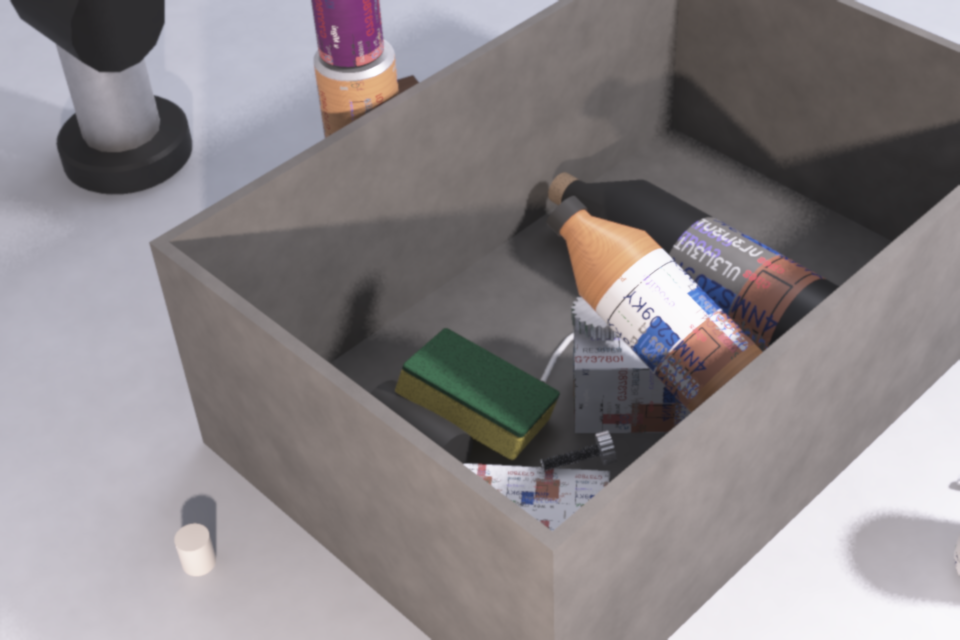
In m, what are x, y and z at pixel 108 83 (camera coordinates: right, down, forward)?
(-0.355, -0.226, 1.366)

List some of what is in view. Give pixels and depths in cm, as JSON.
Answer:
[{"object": "sponge", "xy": [477, 392], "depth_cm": 113.2}, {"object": "bolt", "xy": [589, 452], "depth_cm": 105.3}]

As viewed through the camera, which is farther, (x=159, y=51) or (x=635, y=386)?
(x=159, y=51)

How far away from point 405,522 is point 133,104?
628 millimetres

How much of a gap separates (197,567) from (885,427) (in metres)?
0.557

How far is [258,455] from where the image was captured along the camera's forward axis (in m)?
1.101

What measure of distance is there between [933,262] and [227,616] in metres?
0.583

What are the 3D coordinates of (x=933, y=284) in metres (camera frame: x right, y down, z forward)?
(0.340, -0.027, 1.072)

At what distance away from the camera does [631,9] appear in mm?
1309

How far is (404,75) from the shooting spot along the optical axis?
1556 millimetres

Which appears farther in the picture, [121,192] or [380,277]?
[121,192]

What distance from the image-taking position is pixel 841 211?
1.349m

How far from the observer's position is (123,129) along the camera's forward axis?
4.608 feet

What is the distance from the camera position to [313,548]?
1.101 m

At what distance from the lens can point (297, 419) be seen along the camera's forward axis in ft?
3.286

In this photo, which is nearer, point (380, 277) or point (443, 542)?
point (443, 542)

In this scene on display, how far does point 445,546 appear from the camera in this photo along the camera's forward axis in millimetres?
929

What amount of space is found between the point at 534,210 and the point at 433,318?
160mm
